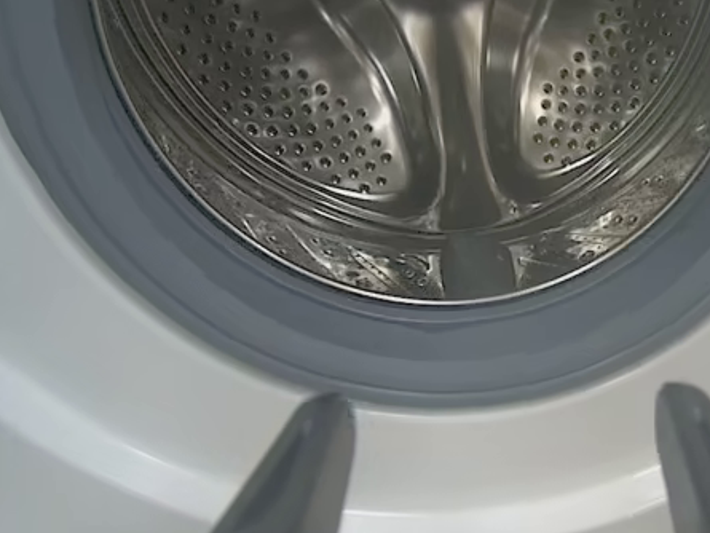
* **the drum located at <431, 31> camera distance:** 633 millimetres
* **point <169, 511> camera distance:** 392 millimetres
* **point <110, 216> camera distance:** 343 millimetres
